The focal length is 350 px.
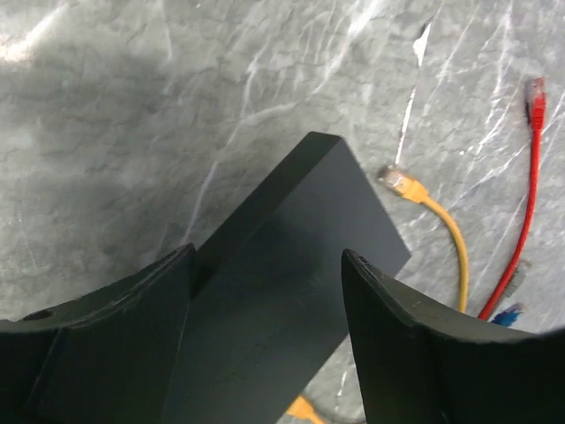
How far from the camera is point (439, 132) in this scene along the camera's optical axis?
23.3 centimetres

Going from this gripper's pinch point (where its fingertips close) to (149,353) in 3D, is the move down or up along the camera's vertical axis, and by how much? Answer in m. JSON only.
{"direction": "down", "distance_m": 0.023}

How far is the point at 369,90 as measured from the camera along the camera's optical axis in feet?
0.63

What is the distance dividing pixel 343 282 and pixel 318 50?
0.363 feet

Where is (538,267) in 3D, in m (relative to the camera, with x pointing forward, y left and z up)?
(0.400, -0.302, -0.062)

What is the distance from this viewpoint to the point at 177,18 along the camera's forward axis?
0.13 m

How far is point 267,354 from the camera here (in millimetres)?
173

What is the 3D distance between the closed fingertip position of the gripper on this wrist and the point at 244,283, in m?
0.02

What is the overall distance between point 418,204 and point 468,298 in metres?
0.14

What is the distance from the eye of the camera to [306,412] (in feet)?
0.72

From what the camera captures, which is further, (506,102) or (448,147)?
(506,102)

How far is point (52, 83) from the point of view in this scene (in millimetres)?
117

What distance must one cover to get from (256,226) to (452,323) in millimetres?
92

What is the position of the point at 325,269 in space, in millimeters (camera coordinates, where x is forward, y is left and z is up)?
(178, -23, -28)

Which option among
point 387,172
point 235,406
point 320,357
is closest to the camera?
point 235,406

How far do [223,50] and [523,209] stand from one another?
33.0 centimetres

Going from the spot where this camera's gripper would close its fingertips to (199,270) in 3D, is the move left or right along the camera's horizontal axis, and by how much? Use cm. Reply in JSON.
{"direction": "left", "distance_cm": 3.0}

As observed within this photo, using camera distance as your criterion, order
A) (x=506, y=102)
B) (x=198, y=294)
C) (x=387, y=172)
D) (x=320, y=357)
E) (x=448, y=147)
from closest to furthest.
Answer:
(x=198, y=294), (x=320, y=357), (x=387, y=172), (x=448, y=147), (x=506, y=102)

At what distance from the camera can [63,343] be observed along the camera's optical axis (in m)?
0.06

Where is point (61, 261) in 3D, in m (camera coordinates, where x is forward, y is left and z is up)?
(0.135, 0.087, -0.018)

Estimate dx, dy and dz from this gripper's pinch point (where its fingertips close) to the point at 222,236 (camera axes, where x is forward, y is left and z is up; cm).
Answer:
(1.0, 2.1, 0.8)

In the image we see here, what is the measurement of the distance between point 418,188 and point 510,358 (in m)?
0.19

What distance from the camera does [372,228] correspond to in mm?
188

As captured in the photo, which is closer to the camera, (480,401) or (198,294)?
(480,401)

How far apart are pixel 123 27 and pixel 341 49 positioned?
10.2cm

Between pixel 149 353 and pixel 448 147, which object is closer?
pixel 149 353

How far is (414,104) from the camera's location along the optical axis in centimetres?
21.2
